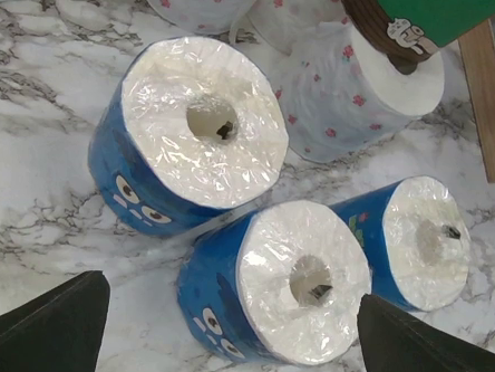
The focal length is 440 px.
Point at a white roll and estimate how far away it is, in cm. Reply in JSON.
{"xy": [343, 94], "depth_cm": 34.6}
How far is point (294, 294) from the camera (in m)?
0.276
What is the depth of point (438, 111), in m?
0.565
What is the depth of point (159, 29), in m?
0.371
